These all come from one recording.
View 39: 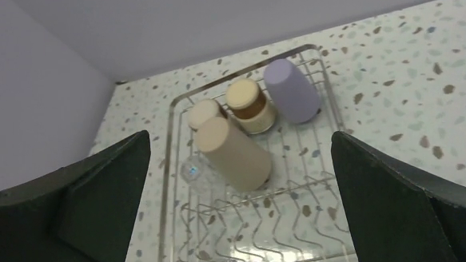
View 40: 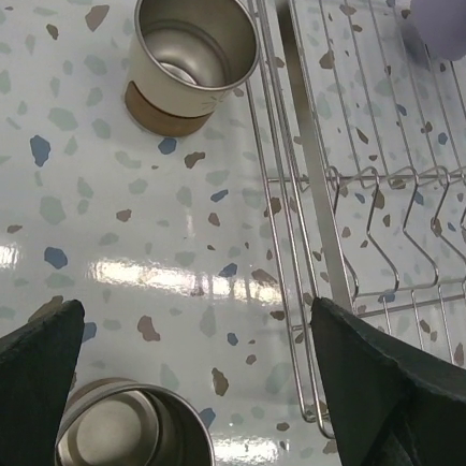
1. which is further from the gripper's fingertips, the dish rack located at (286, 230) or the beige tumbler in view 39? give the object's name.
dish rack
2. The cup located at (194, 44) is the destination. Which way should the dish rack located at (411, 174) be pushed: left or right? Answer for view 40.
left
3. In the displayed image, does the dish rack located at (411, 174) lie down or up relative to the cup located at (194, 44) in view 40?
down
